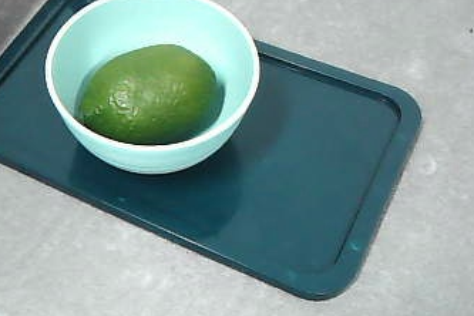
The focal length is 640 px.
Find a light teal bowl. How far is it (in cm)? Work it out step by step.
Location: (130, 20)
Endpoints: (64, 24), (235, 127)
Size in pixels = sqrt((235 - 64)^2 + (127 - 24)^2) = 200 px
True size: about 11.7 cm
Depth = focal length * true size / size in pixels = 640 * 11.7 / 200 = 37.4 cm
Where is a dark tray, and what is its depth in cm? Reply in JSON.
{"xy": [288, 202], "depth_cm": 38.3}
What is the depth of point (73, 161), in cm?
40.1
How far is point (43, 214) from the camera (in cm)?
38.6
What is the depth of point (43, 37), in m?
0.45
